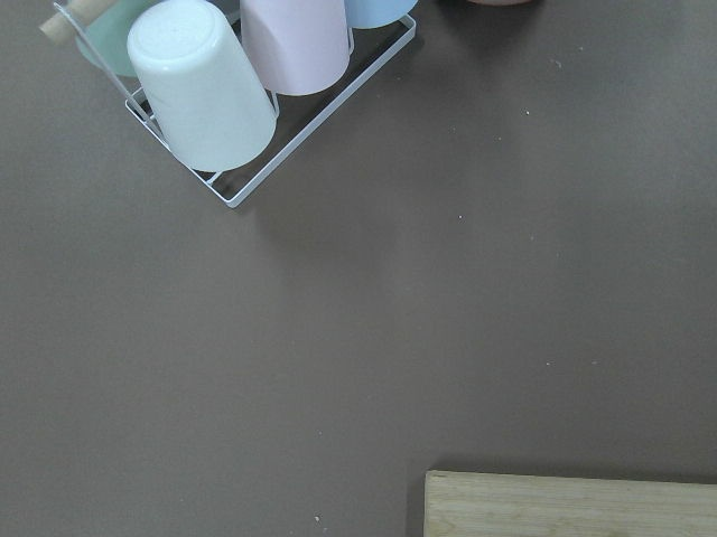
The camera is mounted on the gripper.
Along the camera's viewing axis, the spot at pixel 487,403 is 14.5 inches out.
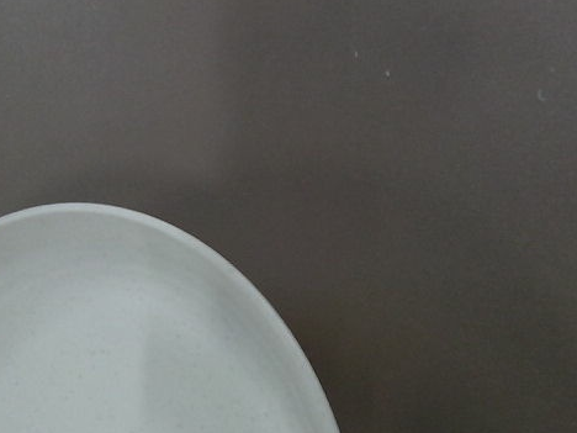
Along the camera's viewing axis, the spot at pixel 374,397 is 7.2 inches out.
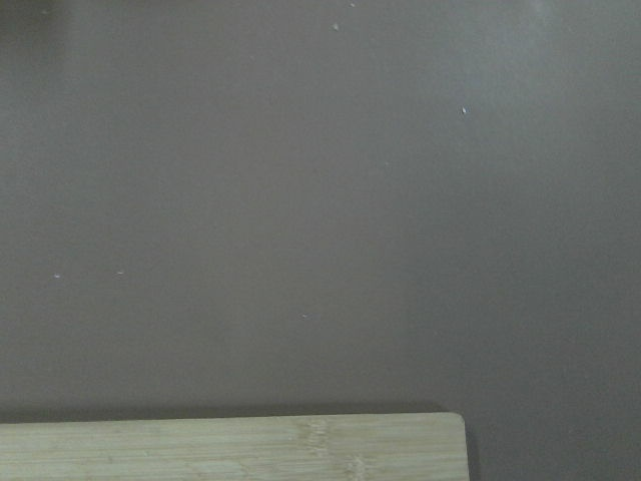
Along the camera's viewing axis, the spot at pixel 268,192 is 11.0 inches out.
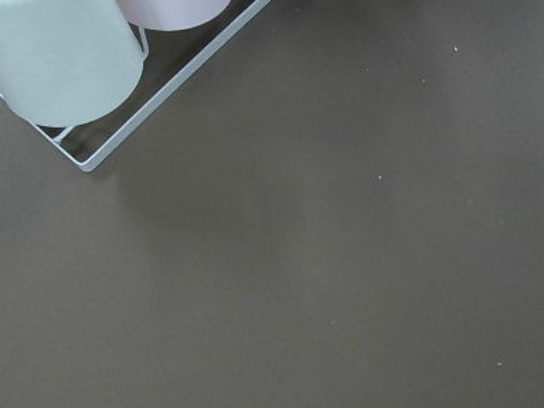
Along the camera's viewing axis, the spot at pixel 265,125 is 15.7 inches out.
